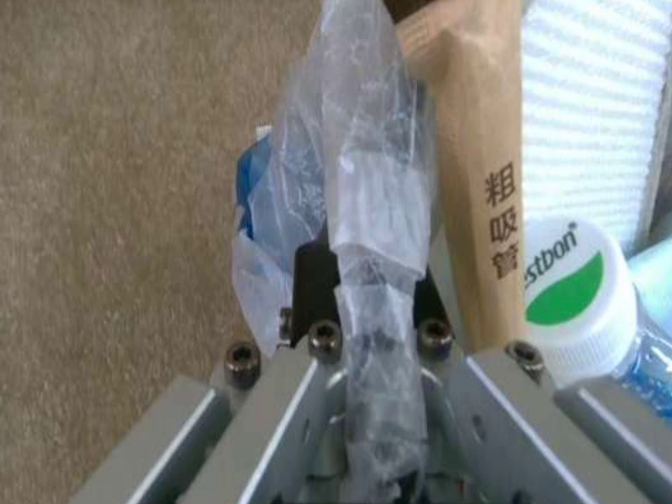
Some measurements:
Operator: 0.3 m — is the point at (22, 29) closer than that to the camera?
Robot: no
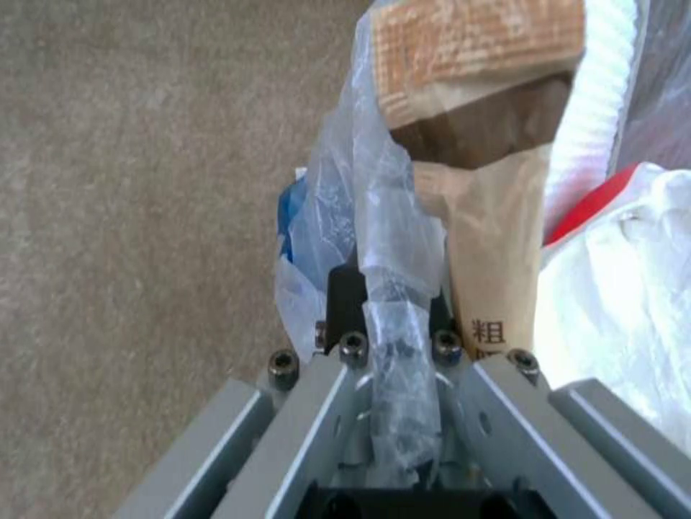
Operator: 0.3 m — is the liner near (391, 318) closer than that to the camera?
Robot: yes
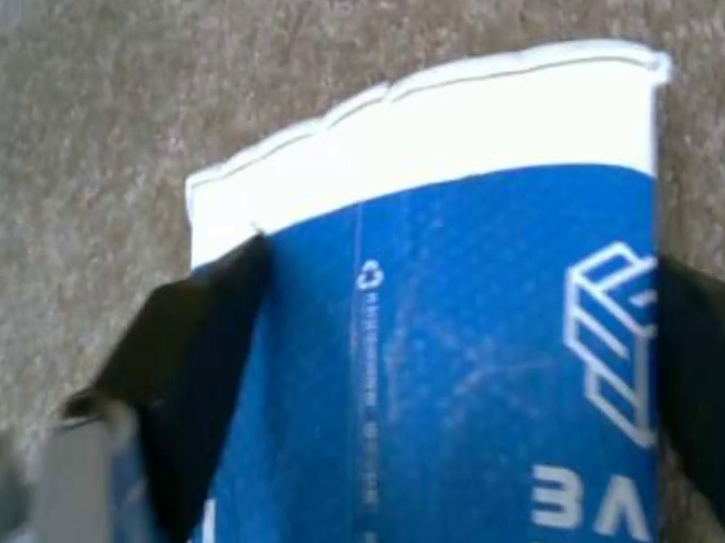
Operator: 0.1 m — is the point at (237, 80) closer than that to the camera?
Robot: no
